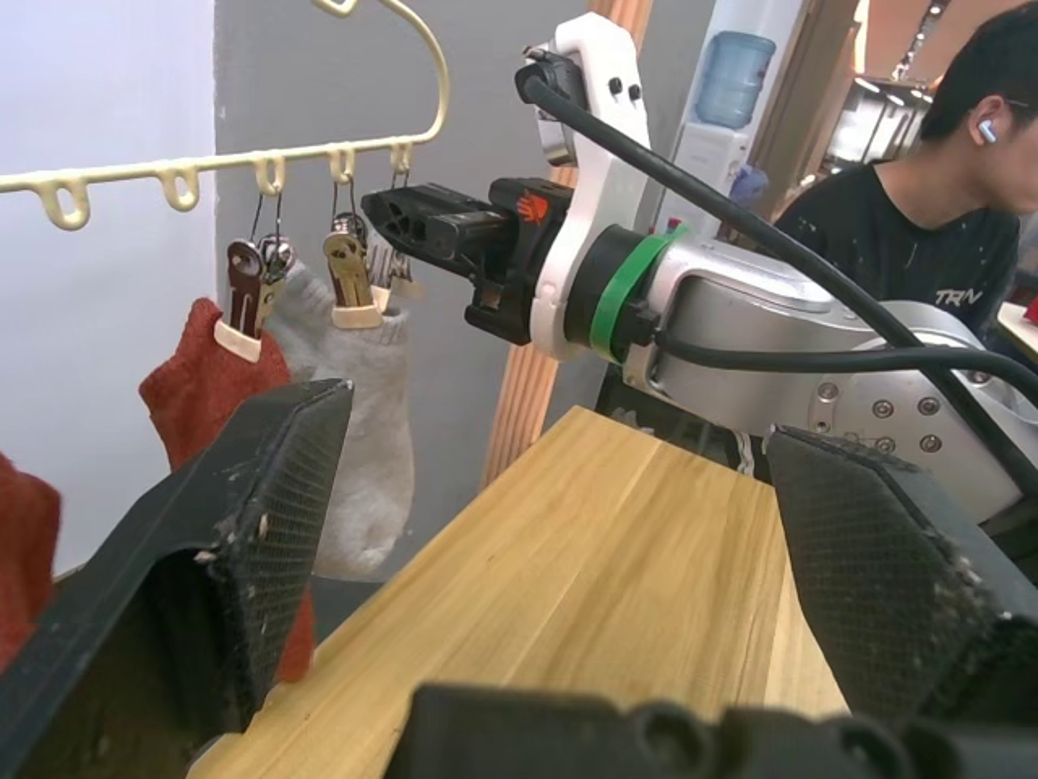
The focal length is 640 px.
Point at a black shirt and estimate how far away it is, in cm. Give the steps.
Position in the image: (957, 266)
Opposite edges: (793, 202), (1010, 280)
Apparent span = √((1010 − 793)² + (280 − 202)²) = 231 px
Physical span ≈ 33.8 cm
Distance = focal length × physical span ÷ apparent span = 640 × 33.8 ÷ 231 = 93.6 cm
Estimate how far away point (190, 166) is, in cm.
16.6
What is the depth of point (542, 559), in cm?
50.3
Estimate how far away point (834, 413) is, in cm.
19.6
